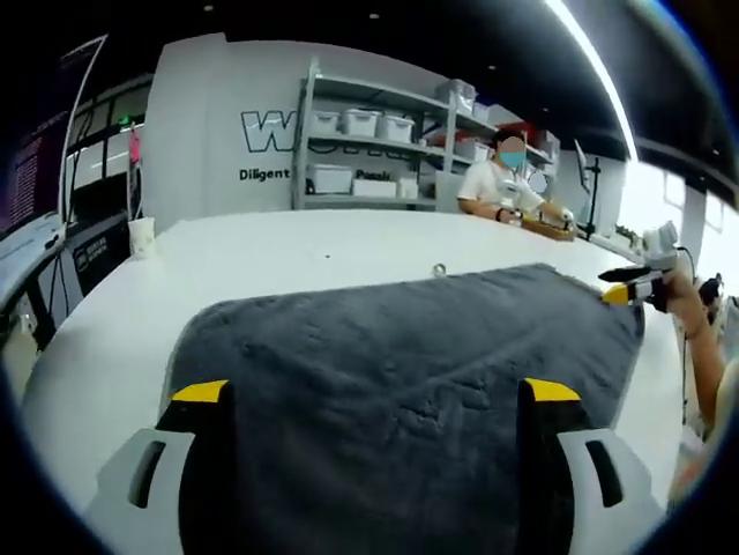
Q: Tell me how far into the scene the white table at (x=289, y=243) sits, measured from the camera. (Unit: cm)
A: 50.8cm
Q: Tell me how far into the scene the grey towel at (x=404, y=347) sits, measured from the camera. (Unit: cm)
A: 21.3cm
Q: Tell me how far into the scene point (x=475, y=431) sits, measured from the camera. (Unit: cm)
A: 13.2cm
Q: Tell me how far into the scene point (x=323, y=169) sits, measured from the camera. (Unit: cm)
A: 208.7cm
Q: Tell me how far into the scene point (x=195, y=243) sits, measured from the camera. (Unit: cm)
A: 47.9cm
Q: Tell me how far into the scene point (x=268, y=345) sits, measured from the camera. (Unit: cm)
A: 19.9cm
